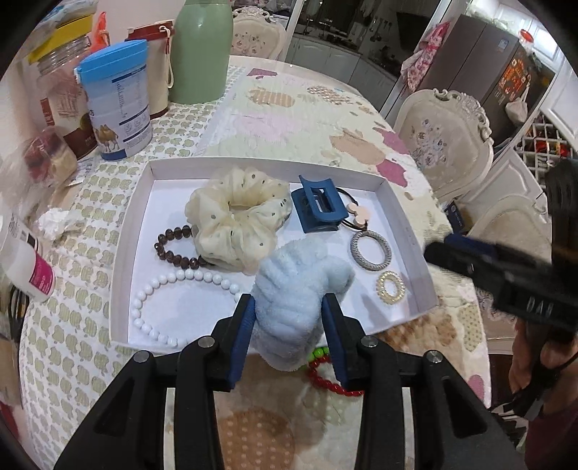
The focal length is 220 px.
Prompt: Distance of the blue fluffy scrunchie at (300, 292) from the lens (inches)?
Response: 4.2 in

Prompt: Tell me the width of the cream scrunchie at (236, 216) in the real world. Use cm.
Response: 9.3 cm

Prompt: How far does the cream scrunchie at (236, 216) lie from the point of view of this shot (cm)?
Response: 21.0 cm

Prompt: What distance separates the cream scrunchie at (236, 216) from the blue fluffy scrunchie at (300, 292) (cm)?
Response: 12.8 cm

